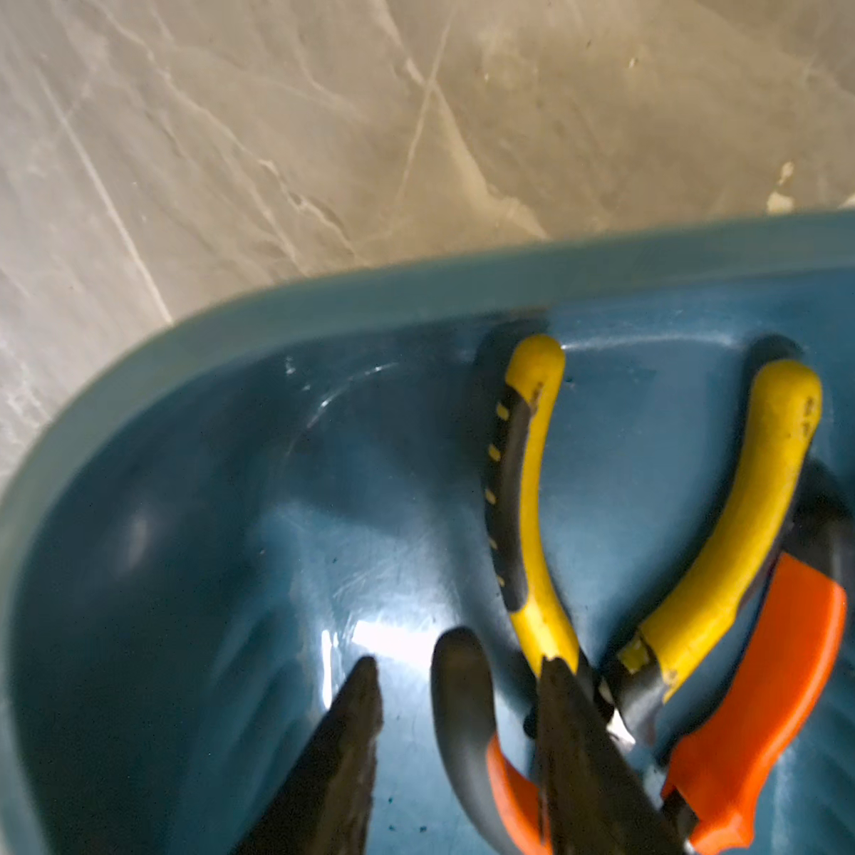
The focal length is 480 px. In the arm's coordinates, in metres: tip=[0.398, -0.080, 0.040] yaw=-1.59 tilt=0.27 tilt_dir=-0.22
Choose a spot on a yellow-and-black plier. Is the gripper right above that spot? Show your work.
Yellow-and-black plier: pixel (758, 482)
Going straight down, the gripper lands at: (453, 684)
Offset right in the picture ≈ 0.072 m
Offset up in the picture ≈ 0.031 m
Picture right, in the arm's axes = (cos(yaw), sin(yaw)) = (cos(-1.59), sin(-1.59)) = (-0.019, -1.000)
Picture up, in the arm's axes = (-sin(yaw), cos(yaw)) = (1.000, -0.019)
Move = offset right · picture right + offset up · picture up = 0.072 · (-0.019, -1.000) + 0.031 · (1.000, -0.019) = (0.030, -0.073) m
Goal = tip + move = (0.398, -0.080) + (0.030, -0.073) = (0.428, -0.153) m
Distance to move = √(0.030² + (-0.073)²) = 0.079 m
Lined up (within 0.02 m)? 0.079 ≥ 0.02, so no
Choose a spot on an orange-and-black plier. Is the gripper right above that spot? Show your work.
Orange-and-black plier: pixel (794, 651)
Going straight down, the gripper lands at: (453, 684)
Offset right in the picture ≈ 0.084 m
Offset up in the picture ≈ -0.008 m (measured parallel to the ground, though from here the point appears above the landing spot)
Picture right, in the arm's axes = (cos(yaw), sin(yaw)) = (cos(-1.59), sin(-1.59)) = (-0.019, -1.000)
Picture up, in the arm's axes = (-sin(yaw), cos(yaw)) = (1.000, -0.019)
Move = offset right · picture right + offset up · picture up = 0.084 · (-0.019, -1.000) + (-0.008) · (1.000, -0.019) = (-0.010, -0.084) m
Goal = tip + move = (0.398, -0.080) + (-0.010, -0.084) = (0.388, -0.164) m
Distance to move = √((-0.010)² + (-0.084)²) = 0.085 m
Lined up (within 0.02 m)? 0.085 ≥ 0.02, so no
